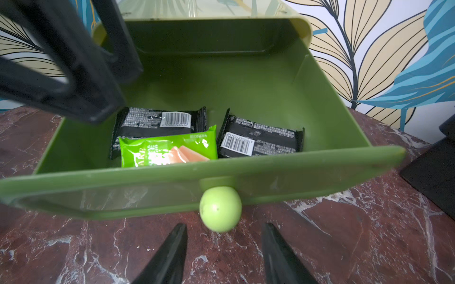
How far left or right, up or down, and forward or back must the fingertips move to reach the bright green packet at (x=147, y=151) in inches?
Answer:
2.2 to the left, then 1.2 up, then 1.4 forward
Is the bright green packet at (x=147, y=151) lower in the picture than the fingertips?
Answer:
no
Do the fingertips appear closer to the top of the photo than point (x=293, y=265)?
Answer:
yes
